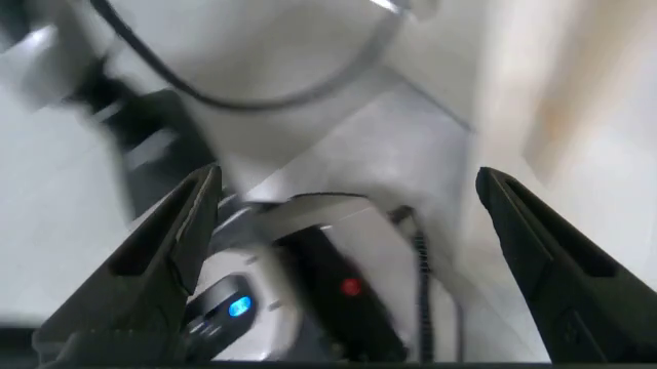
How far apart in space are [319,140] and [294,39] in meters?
0.33

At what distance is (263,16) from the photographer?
0.65m

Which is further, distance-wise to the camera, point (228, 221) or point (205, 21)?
point (205, 21)

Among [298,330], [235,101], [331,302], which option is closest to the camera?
[298,330]

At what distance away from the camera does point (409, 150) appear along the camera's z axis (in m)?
0.91

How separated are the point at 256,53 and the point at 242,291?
20.07 inches

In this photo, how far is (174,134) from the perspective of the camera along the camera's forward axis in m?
0.50

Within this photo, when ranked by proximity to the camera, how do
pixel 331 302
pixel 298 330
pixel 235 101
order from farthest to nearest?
pixel 235 101 > pixel 331 302 > pixel 298 330

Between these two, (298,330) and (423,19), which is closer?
(298,330)

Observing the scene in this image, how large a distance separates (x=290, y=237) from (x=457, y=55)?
1.489 feet

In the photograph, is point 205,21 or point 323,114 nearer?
point 205,21

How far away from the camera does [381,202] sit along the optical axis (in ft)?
2.83

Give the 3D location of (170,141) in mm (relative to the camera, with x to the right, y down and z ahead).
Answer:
(-235, -63, 497)

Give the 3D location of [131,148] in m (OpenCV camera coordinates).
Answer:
(-0.297, -0.055, 0.502)

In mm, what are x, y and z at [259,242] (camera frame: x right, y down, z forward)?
(-84, 70, 405)

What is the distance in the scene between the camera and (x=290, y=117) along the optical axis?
863 mm

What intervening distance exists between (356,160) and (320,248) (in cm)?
41.0

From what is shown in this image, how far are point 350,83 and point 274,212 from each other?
0.42 m

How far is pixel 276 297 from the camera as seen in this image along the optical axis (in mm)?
365

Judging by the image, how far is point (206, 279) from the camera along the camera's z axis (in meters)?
0.39

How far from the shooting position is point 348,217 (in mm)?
613

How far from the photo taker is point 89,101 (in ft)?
1.42

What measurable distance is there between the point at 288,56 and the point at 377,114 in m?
0.35
